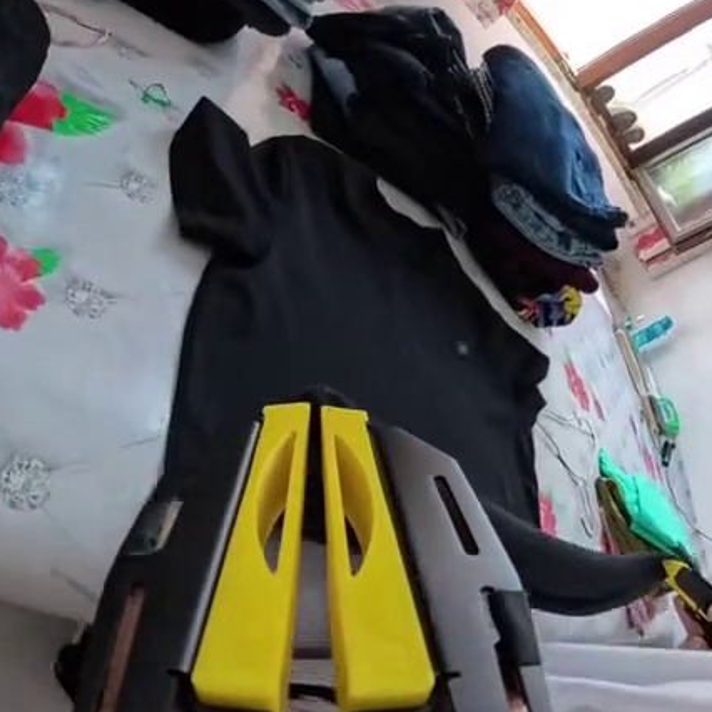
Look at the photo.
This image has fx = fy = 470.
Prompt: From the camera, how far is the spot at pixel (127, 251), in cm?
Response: 40.5 centimetres.

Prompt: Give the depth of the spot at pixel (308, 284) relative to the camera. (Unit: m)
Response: 0.569 metres.

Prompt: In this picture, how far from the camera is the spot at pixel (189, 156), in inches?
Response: 19.4 inches.

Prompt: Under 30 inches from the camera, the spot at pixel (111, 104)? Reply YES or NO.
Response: YES.

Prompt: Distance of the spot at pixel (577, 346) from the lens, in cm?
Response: 145.6 centimetres.

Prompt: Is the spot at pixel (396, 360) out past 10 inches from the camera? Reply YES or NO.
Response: YES.

